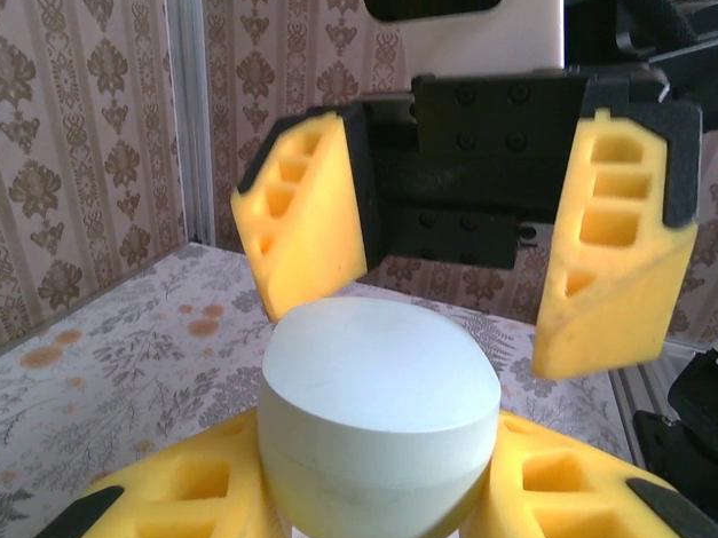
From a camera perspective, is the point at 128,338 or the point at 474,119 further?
the point at 128,338

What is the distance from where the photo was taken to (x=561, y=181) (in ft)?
0.460

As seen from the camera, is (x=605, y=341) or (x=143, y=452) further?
(x=143, y=452)

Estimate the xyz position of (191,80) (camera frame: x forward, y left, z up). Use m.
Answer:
(0.735, 0.276, 0.311)

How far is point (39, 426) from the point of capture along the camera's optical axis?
1.429 feet

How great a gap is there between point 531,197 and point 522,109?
0.097 ft

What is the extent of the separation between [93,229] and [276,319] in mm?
652

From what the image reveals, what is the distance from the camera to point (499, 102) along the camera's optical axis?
0.134m

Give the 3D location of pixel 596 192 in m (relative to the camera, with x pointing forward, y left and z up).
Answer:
(0.099, -0.053, 0.017)

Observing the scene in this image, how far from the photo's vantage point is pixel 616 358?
91mm

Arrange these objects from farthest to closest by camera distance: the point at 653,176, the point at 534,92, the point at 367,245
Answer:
the point at 367,245 → the point at 534,92 → the point at 653,176

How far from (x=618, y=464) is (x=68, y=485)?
1.510ft

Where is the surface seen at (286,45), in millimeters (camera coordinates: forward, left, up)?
(681, 110, 343)

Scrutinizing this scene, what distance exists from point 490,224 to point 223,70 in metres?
0.705

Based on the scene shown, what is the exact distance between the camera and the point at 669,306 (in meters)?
0.089

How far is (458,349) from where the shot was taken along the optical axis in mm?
74

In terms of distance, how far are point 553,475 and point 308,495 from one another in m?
0.038

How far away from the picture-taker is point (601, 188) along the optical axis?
9.8 cm

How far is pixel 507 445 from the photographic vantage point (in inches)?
2.74

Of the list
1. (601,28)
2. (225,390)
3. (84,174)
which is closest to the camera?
(601,28)

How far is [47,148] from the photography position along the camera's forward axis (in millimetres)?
555

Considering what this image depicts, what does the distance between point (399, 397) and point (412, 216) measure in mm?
114

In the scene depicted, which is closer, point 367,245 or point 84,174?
point 367,245
